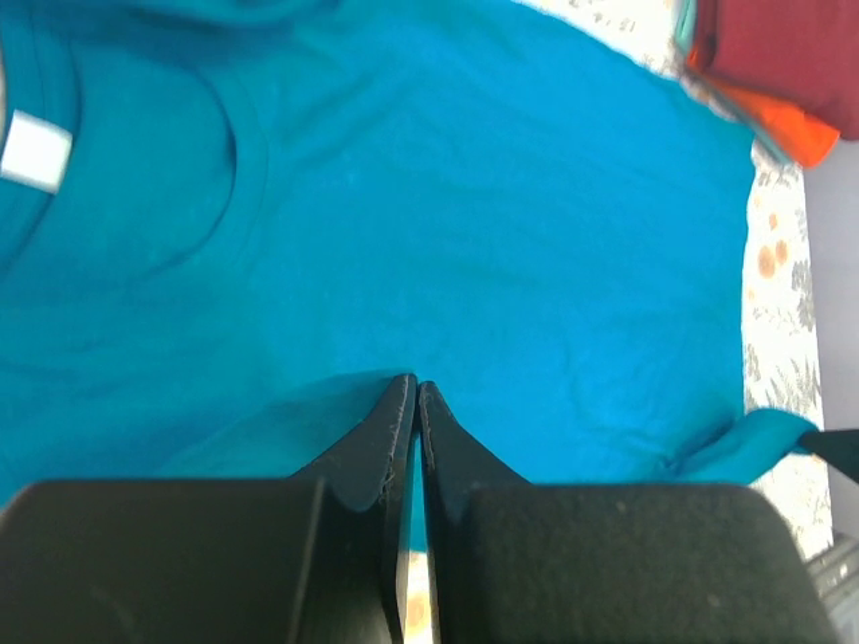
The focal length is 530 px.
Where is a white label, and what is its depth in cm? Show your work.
Location: (36, 150)
Edge pixels: (25, 185), (45, 122)
Apparent size = √((45 − 25)² + (185 − 122)²) = 66 px
Physical size ≈ 3.0 cm
Distance from the camera = focal length × physical size ÷ apparent size = 530 × 3.0 ÷ 66 = 24.1 cm
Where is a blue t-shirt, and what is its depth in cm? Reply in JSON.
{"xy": [320, 200], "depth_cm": 30.5}
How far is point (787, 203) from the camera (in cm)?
61.7
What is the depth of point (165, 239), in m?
0.261
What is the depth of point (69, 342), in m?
0.237
